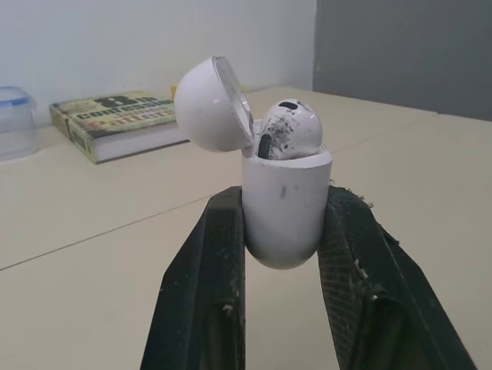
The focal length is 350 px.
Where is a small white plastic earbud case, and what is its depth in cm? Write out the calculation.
Position in the image: (285, 191)
Edge pixels: (212, 58), (317, 246)
Size in pixels = sqrt((317 - 212)^2 + (246 - 58)^2) = 215 px
Physical size ≈ 4.8 cm
Depth = focal length * physical size / size in pixels = 350 * 4.8 / 215 = 7.8 cm
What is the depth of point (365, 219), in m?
0.072
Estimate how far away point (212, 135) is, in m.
0.072
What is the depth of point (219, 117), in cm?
7.0
